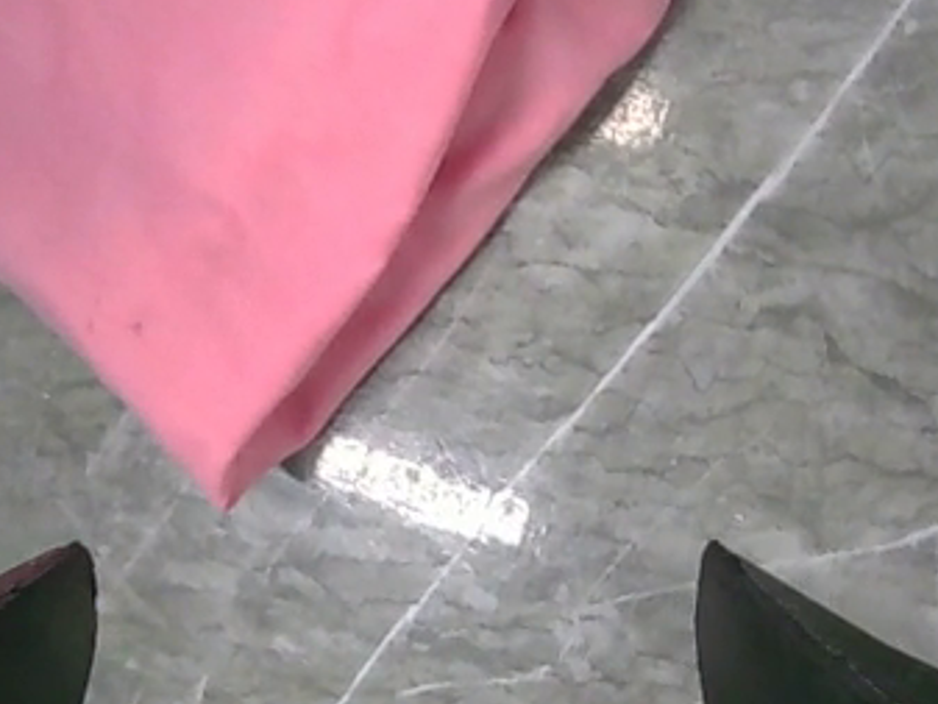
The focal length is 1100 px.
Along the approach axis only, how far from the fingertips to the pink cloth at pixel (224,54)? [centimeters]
16.9 cm
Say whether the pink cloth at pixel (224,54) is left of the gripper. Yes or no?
yes
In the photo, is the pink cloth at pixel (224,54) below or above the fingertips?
above
